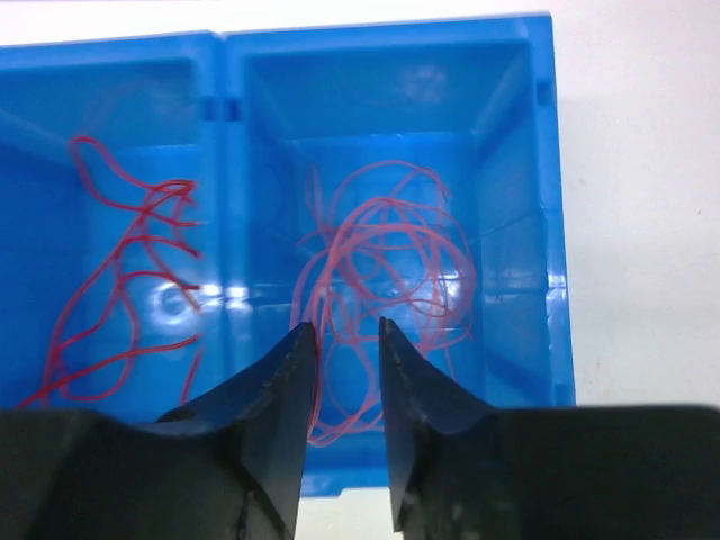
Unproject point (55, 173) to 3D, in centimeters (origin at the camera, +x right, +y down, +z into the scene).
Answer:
(-20.0, -6.5, 28.7)

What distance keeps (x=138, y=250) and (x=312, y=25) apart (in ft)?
0.660

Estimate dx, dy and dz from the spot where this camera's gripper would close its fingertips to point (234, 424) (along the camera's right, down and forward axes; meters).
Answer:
(-0.013, 0.002, -0.086)

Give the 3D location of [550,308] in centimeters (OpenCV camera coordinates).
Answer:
(8.3, 1.6, 19.5)

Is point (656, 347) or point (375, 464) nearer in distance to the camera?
point (375, 464)

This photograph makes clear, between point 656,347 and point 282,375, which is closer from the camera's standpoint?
point 282,375

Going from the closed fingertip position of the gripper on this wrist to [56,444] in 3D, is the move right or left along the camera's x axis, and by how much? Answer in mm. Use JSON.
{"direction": "left", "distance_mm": 17}

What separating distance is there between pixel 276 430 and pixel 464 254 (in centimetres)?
24.3

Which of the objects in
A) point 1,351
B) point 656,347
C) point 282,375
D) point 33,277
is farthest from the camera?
point 656,347

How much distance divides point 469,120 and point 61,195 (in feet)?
0.893

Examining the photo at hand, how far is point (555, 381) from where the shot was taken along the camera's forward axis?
194 mm

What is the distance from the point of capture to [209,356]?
7.78 inches

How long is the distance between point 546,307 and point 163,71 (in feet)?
0.688

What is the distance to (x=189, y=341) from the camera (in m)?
0.303

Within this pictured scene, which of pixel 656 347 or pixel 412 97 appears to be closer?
pixel 412 97

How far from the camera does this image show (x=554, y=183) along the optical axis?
19.8cm

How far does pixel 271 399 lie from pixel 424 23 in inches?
7.37

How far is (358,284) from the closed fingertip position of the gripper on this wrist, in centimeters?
15.5

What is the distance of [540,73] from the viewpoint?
0.199 m

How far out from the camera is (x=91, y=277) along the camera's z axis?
306 millimetres

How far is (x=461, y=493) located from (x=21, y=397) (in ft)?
0.973

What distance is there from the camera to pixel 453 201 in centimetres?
30.4

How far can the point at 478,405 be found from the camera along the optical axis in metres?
0.079

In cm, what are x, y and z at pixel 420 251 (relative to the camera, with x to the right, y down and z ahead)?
(3.9, -1.5, 30.4)

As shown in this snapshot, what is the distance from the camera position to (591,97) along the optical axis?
30.8 cm

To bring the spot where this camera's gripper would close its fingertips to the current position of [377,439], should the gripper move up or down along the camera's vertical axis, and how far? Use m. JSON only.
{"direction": "down", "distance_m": 0.091}

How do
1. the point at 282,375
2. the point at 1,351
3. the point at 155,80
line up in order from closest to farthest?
1. the point at 282,375
2. the point at 155,80
3. the point at 1,351
